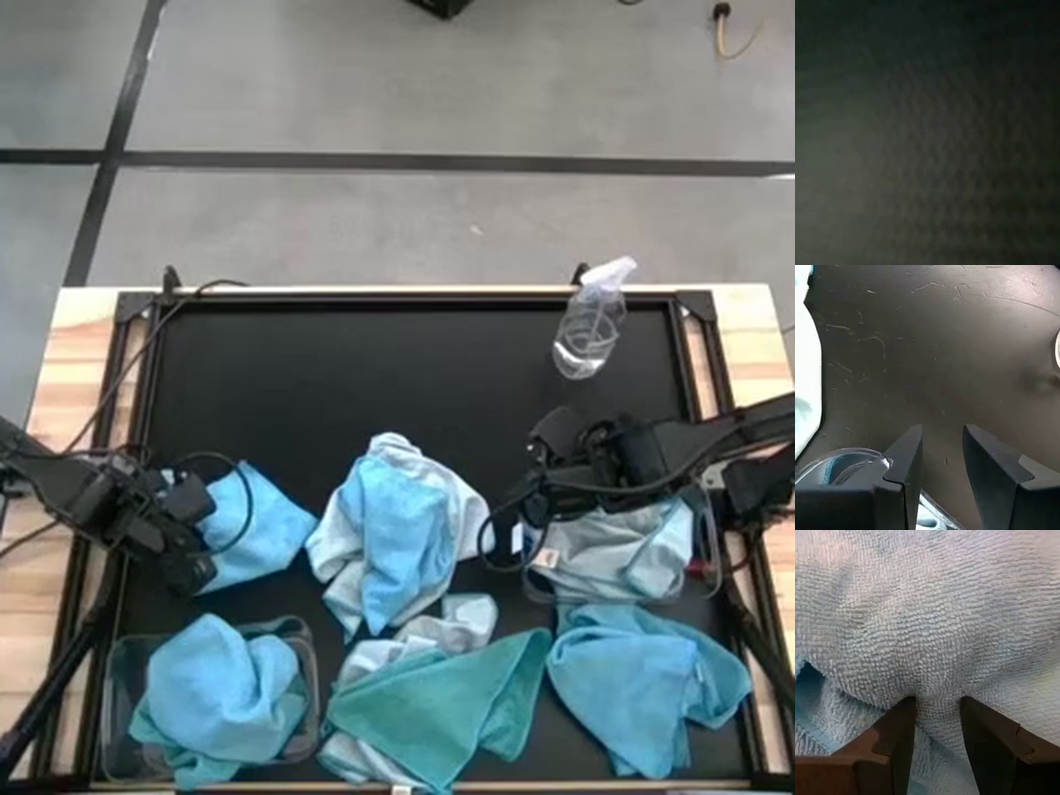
Prompt: Of the looped-pile sky-blue towel at 958,618 and the surface at 1053,770, which has the smaller depth?
(A) the surface at 1053,770
(B) the looped-pile sky-blue towel at 958,618
Response: (A)

Prompt: Which one is farther, camera-wise: the surface at 992,676 or the surface at 812,764?
(A) the surface at 812,764
(B) the surface at 992,676
Response: (B)

Prompt: Quick one: depth of the surface at 1010,657?
(A) 0.051 m
(B) 0.104 m
Response: (B)

